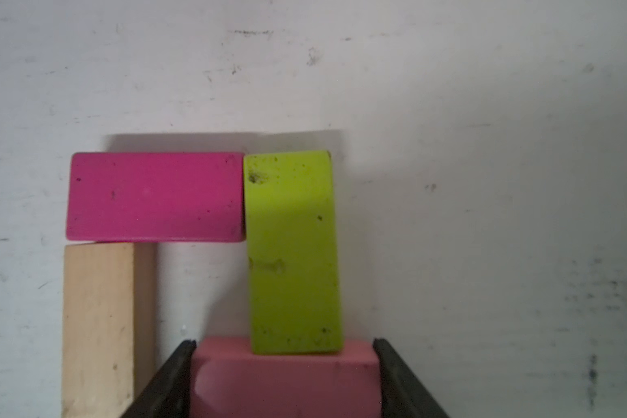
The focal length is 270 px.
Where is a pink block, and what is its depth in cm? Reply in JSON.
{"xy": [284, 388], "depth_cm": 8.2}
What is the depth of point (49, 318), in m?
0.10
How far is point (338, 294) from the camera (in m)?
0.09
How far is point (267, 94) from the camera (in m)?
0.11
